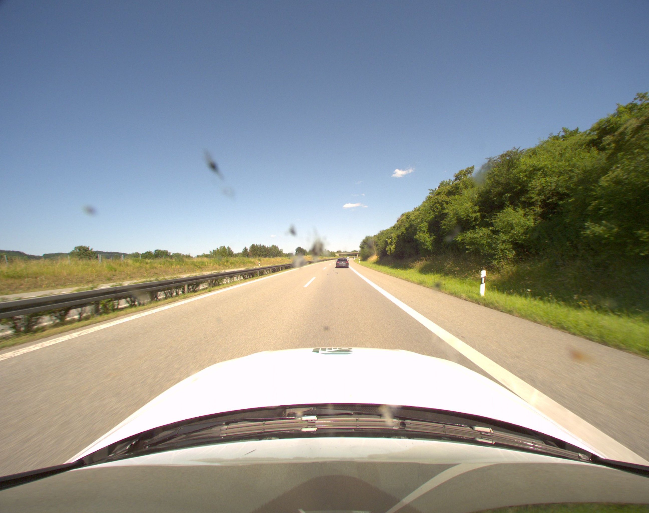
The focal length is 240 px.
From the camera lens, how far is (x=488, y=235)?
574 inches

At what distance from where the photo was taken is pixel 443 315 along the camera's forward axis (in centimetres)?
611

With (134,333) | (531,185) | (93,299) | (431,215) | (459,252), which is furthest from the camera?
(431,215)

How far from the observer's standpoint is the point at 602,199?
775cm

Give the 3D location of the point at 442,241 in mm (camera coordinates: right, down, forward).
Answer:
(10589, -1289, 22727)

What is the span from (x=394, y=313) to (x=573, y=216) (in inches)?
361

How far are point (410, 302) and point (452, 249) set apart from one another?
47.3ft

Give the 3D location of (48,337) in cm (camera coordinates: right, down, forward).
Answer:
(-545, 158, 471)

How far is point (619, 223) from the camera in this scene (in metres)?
7.09

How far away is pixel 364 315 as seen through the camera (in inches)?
247

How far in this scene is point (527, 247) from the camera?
39.9 feet

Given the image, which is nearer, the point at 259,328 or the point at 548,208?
the point at 259,328

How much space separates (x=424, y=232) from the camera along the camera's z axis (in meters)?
23.4

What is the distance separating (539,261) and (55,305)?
16769 mm

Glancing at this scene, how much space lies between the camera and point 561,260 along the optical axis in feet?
32.8

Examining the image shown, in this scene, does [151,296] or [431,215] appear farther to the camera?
[431,215]

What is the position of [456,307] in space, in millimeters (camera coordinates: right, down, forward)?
(3731, 1506, 7110)

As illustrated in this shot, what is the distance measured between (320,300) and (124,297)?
638 centimetres

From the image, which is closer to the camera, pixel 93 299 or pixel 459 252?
pixel 93 299

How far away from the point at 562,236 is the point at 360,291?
8702mm

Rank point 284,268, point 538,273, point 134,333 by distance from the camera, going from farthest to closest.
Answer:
point 284,268 > point 538,273 > point 134,333

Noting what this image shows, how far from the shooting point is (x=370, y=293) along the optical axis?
9.84 meters

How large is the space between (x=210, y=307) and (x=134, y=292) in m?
2.35
